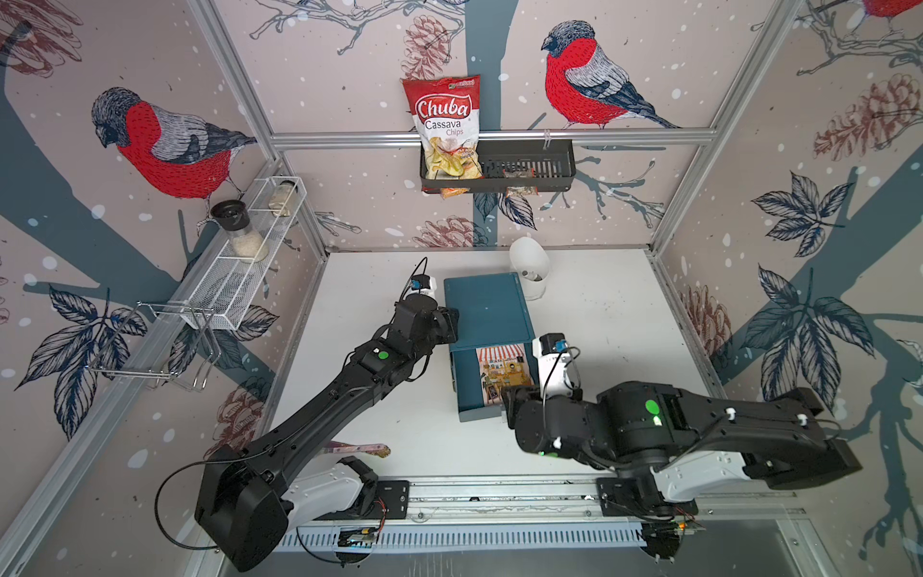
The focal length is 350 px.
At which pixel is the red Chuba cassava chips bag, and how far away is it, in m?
(446, 108), 0.822 m
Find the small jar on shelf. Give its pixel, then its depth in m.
(280, 205), 0.843 m
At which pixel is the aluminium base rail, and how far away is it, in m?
(552, 493), 0.757 m
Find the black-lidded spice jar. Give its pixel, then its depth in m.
(248, 245), 0.741 m
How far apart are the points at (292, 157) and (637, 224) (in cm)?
112.8
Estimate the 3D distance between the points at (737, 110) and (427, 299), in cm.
91.0
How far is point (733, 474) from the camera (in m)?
0.50
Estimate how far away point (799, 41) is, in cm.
72.2
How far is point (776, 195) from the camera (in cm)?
77.5
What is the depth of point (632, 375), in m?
0.94
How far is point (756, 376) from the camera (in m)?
0.83
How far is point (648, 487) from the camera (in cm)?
65.5
